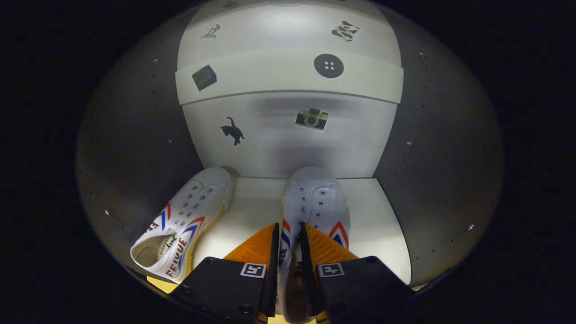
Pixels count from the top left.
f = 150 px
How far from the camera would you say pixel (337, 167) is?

262mm

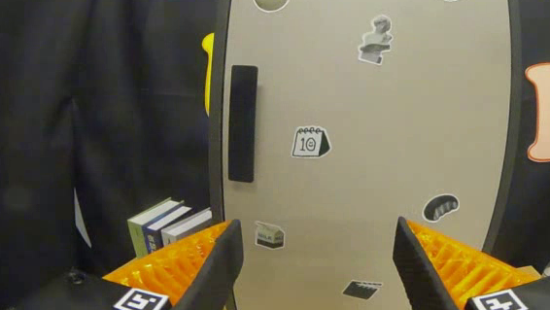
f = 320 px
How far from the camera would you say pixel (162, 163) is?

916mm

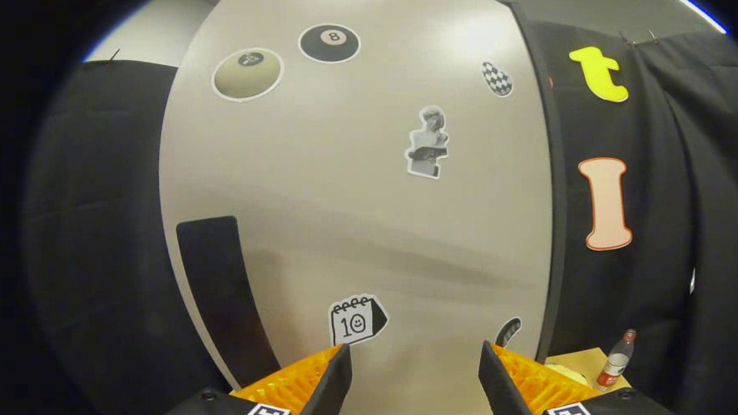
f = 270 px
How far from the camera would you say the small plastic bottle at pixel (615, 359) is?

342mm

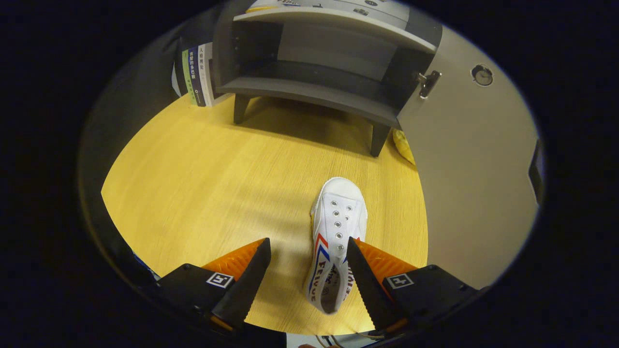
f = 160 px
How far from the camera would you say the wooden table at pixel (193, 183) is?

230mm

